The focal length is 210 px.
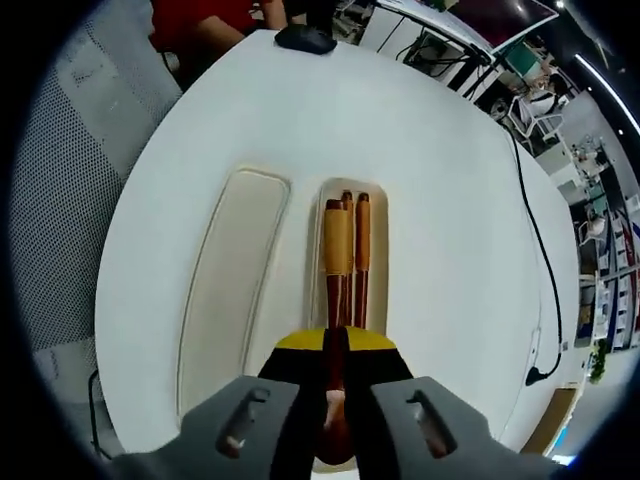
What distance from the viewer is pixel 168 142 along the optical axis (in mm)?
149

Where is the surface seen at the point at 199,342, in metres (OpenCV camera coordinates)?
(-0.095, 0.078, 0.116)

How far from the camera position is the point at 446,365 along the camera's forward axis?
6.01 inches

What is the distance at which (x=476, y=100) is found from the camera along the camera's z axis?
136.1 centimetres

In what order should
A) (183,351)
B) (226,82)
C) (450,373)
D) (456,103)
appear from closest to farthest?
(183,351) → (450,373) → (226,82) → (456,103)

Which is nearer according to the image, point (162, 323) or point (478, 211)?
point (162, 323)

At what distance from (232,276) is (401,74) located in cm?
38.0

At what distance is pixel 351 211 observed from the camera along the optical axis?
0.157 metres

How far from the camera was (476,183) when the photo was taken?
0.751ft

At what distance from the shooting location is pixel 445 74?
1.373 metres

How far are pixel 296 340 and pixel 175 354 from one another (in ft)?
0.365

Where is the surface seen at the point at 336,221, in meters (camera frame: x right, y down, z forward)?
(0.004, -0.009, 0.143)

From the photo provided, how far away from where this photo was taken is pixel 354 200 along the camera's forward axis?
0.546ft

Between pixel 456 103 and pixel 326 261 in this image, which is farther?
pixel 456 103

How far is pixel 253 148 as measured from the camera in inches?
6.57

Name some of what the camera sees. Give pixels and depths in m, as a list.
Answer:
- spoon (337, 290): 0.132 m
- case (382, 251): 0.147 m
- lid (230, 290): 0.133 m

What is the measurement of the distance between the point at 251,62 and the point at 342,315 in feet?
1.049

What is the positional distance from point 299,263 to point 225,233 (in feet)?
0.196
